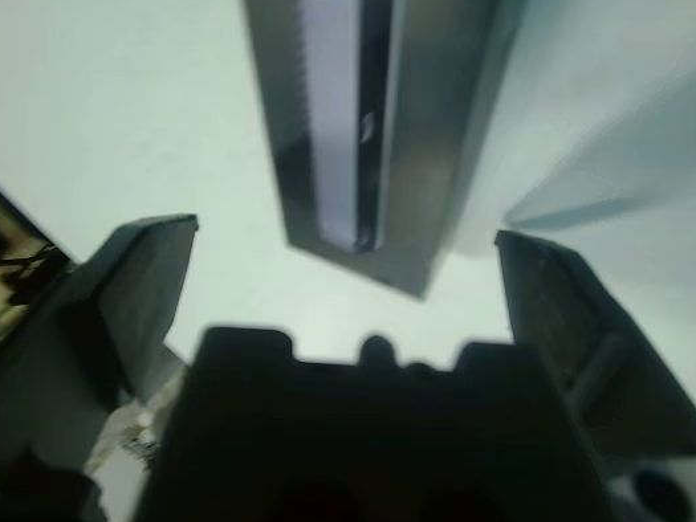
Q1. Give me the range from the camera to point (492, 216).
A: 22 cm
B: 13 cm
C: 70 cm
D: 40 cm
A1. B

Q2. Give me the range from the camera to point (102, 229).
A: 113 cm
B: 61 cm
C: 18 cm
D: 33 cm
A2. D

Q3. Give me the range from the camera to point (137, 202).
A: 51 cm
B: 26 cm
A3. B

Q4. Give me the range from the camera to point (467, 237).
A: 14 cm
B: 8 cm
A4. A

